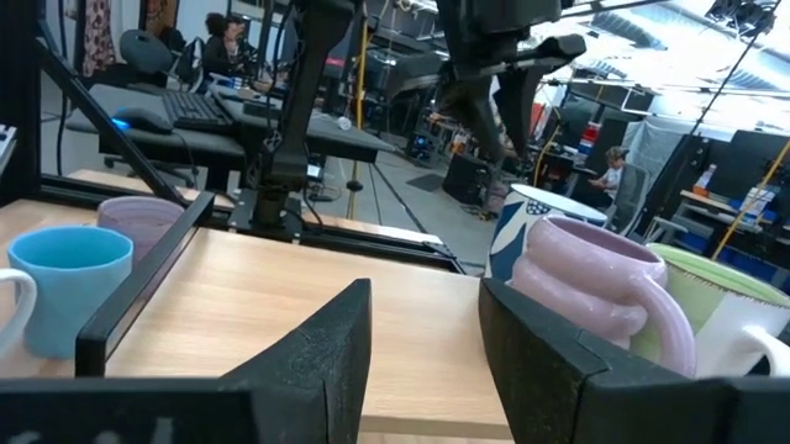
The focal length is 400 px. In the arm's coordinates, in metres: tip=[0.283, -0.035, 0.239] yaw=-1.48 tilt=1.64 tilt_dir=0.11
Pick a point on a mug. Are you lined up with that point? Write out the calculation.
Mug: pixel (75, 258)
Going straight down, the gripper lands: below the image
Gap right in the image ≈ -0.274 m
Gap up in the image ≈ 0.256 m
Image right, in the arm's axes = (cos(yaw), sin(yaw)) = (cos(-1.48), sin(-1.48)) = (0.091, -0.996)
Image up, in the arm's axes = (-sin(yaw), cos(yaw)) = (0.996, 0.091)
Move = gap right × image right + gap up × image up = -0.274 × (0.091, -0.996) + 0.256 × (0.996, 0.091) = (0.230, 0.296) m
Goal = tip + move = (0.283, -0.035) + (0.230, 0.296) = (0.513, 0.261) m
Length of the move = √(0.230² + 0.296²) = 0.375 m
Lined up (within 0.02 m)? 0.375 ≥ 0.02, so no
